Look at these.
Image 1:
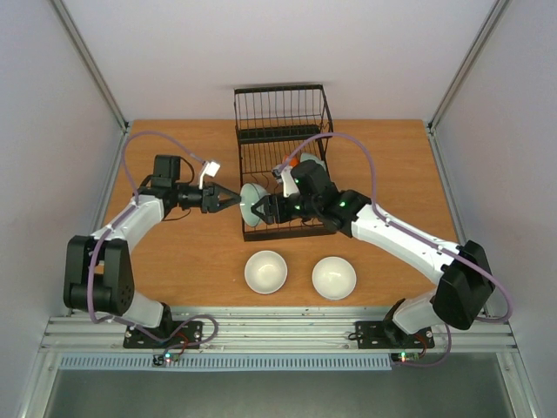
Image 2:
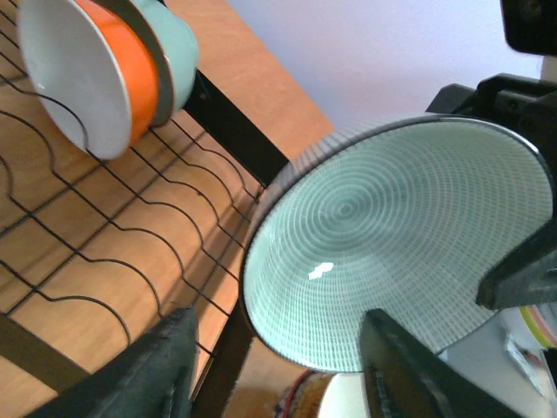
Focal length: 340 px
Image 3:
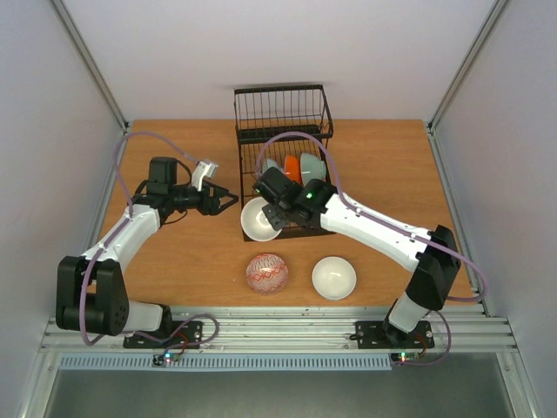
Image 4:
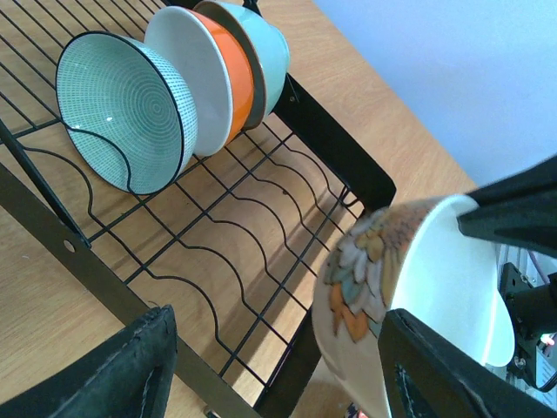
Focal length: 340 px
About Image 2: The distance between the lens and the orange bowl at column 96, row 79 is 23.9 cm.
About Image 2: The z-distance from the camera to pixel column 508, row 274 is 11.1 cm.
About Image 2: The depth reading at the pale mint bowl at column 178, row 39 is 28.1 cm.
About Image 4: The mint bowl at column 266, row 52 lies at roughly 29.0 cm from the camera.
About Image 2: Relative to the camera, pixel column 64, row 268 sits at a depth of 23.9 cm.
